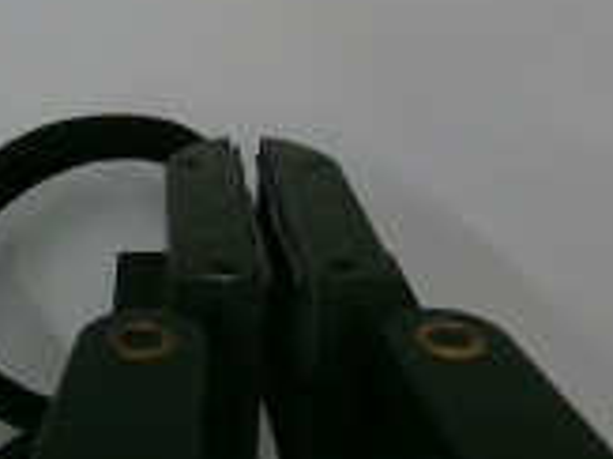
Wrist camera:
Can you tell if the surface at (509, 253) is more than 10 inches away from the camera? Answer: no
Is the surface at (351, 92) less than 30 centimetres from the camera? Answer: yes
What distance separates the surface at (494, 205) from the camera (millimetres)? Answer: 131 millimetres
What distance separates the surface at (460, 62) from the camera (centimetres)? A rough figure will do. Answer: 14 centimetres
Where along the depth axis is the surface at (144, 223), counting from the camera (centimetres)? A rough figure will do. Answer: 12 centimetres
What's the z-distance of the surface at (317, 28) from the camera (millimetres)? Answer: 142 millimetres
